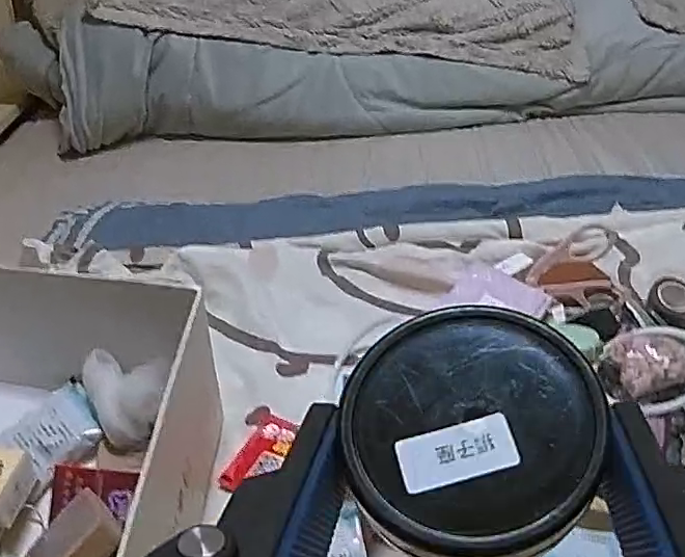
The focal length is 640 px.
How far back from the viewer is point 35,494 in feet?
1.207

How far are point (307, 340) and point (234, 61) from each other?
46.4cm

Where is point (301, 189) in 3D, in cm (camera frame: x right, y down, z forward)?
(-4.7, -9.9, 71.8)

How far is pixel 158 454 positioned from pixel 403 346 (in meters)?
0.224

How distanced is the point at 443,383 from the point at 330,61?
2.513 feet

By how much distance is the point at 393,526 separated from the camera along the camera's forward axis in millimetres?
100

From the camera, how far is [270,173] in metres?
0.756

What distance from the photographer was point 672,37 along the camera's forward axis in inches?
32.39

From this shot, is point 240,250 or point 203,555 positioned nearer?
point 203,555

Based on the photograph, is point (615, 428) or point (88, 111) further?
point (88, 111)

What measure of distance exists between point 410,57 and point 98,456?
64.3 cm

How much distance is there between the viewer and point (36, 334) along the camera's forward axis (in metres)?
0.416

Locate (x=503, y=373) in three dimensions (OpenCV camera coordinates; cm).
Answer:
(2.9, 1.7, 11.2)

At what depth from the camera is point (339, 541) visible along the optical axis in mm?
335

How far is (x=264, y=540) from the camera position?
8.4 cm

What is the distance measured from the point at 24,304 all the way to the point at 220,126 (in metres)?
0.482

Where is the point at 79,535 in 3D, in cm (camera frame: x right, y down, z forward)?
(-14.2, 13.2, 29.5)

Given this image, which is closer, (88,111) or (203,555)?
(203,555)

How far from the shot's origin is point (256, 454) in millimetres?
418

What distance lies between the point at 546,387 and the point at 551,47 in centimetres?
82.8

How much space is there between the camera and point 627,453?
94 mm

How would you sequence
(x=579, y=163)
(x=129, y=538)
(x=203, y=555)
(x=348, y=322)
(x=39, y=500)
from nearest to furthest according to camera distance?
(x=203, y=555)
(x=129, y=538)
(x=39, y=500)
(x=348, y=322)
(x=579, y=163)

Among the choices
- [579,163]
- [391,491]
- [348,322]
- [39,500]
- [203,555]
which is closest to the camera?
[203,555]
